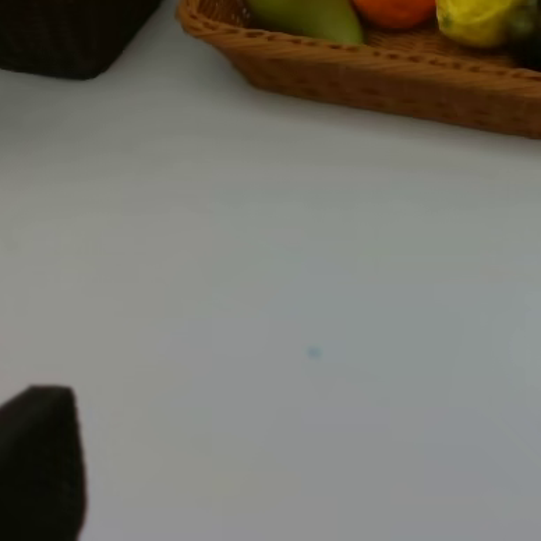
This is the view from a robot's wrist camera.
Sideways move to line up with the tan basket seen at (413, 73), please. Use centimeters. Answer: 2.1 right
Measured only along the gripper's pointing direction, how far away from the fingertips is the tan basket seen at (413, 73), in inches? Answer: 15.5
